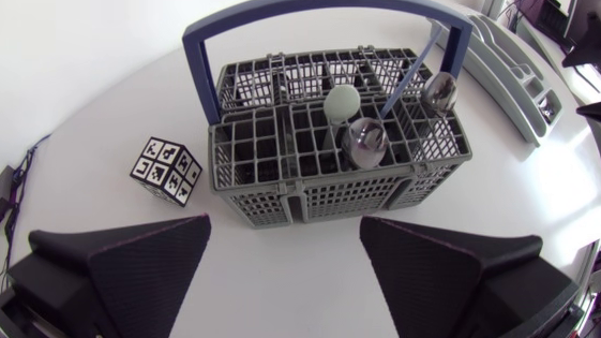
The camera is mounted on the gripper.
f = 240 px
I need the width of the metal spoon. (in millimetres)
30
Order the blue-handled utensil seen at (395, 96) and the metal spoon by distance to the camera: which is closest?
metal spoon
Looking at this photo, what's the depth of the pale green-headed utensil seen at (341, 97) in millimetres?
146
